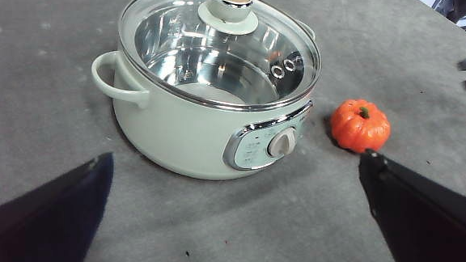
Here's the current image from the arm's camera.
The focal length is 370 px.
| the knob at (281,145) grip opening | 1.3 in |
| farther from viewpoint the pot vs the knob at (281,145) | The pot |
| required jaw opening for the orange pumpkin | 3.1 in |
